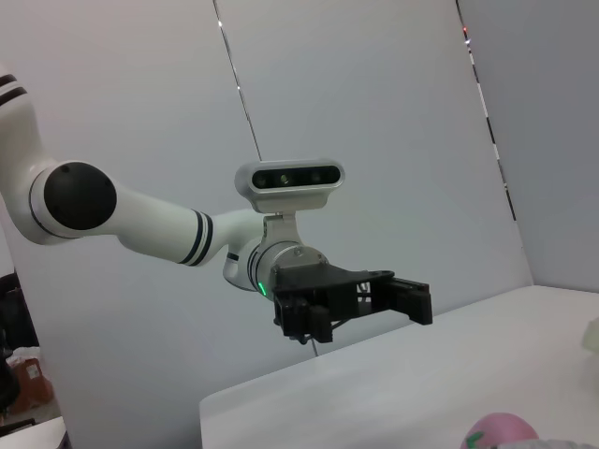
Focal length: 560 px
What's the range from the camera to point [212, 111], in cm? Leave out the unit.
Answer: 89.0
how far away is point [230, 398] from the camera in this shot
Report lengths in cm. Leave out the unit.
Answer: 83.4
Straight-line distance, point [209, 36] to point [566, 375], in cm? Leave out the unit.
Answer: 68.4
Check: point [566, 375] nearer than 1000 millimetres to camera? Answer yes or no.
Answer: Yes.
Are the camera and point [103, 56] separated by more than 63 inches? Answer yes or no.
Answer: No.
